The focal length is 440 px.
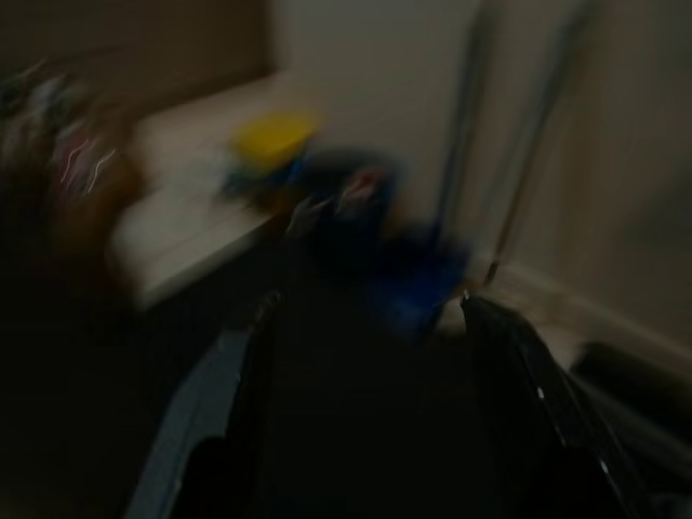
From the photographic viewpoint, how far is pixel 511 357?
0.078 m

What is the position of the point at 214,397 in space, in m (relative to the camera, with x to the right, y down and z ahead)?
(-0.022, 0.022, 0.072)

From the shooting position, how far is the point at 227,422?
70mm

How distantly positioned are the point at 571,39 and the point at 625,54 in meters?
0.101

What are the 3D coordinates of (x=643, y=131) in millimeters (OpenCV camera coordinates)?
(567, -249, 824)

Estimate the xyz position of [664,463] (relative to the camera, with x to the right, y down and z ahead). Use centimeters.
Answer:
(63.4, 39.9, 86.6)

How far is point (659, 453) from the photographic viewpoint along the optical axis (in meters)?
0.880

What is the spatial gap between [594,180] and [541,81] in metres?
0.231

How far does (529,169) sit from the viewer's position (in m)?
0.966

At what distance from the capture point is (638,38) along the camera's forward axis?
784 millimetres

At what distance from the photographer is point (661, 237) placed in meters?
0.885

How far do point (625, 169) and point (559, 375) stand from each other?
0.965m

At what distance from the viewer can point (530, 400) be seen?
76mm

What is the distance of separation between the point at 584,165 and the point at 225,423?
100.3 centimetres

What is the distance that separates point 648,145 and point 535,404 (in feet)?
3.163

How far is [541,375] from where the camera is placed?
0.074 metres

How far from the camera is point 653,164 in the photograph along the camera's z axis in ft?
2.747
